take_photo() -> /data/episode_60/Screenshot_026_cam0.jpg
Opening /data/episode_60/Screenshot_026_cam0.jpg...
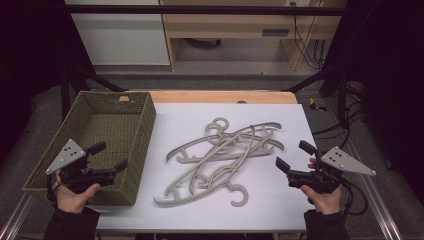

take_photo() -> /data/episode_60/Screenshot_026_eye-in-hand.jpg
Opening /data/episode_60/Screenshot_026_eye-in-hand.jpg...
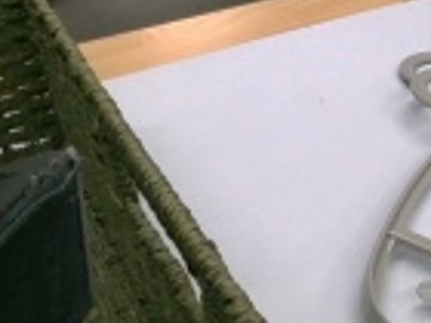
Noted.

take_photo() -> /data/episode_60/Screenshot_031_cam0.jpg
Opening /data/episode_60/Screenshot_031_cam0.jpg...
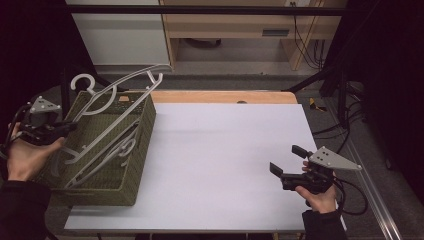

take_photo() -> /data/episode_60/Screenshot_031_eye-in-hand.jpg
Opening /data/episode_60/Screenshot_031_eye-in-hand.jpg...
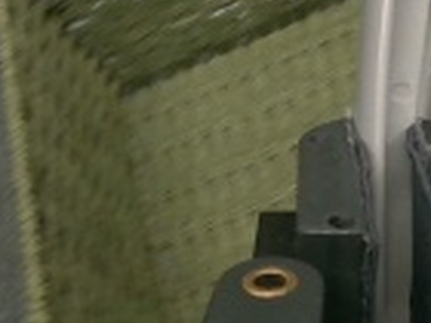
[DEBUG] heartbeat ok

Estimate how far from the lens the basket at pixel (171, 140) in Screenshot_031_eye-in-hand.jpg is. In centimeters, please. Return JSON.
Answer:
{"result_cm": 38.1}
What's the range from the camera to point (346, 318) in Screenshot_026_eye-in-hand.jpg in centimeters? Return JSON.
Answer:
{"result_cm": 31.9}
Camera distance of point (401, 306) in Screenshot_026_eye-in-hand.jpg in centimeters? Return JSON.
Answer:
{"result_cm": 32.1}
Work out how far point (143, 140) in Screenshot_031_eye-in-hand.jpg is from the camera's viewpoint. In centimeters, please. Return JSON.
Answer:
{"result_cm": 38.8}
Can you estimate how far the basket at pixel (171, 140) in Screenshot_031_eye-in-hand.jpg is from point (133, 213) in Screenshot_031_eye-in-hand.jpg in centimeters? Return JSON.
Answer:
{"result_cm": 5.1}
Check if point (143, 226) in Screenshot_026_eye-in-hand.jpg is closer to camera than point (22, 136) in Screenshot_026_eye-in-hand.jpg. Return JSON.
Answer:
{"result": true}
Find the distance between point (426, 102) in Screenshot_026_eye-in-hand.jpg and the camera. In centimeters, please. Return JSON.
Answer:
{"result_cm": 41.6}
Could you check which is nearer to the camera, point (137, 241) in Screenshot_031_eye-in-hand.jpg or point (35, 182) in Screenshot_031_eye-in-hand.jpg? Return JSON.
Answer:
{"result": "point (35, 182) in Screenshot_031_eye-in-hand.jpg"}
